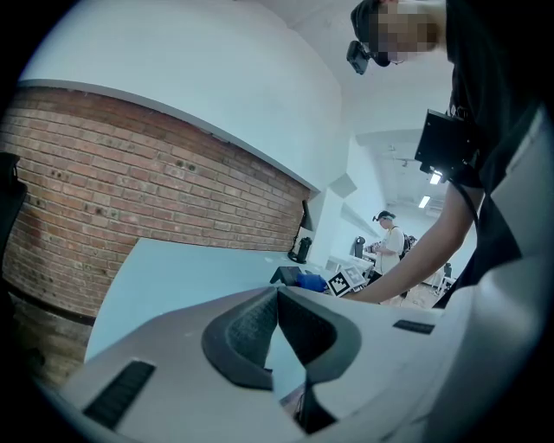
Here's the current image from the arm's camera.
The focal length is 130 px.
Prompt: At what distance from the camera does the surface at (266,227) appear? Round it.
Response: Seen from the camera, the surface at (266,227) lies at a depth of 105 centimetres.

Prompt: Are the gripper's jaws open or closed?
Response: The gripper's jaws look closed, with their tips together.

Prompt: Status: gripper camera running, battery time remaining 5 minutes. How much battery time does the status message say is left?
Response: The status message says 5 minutes of battery time are left.

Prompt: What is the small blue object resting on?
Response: The small blue object is on the light-coloured table.

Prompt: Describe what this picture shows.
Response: A fisheye view from a gripper shows a pale table beside a brick wall, a person in dark clothing reaching in from the right, and another person standing in the background of a white room.

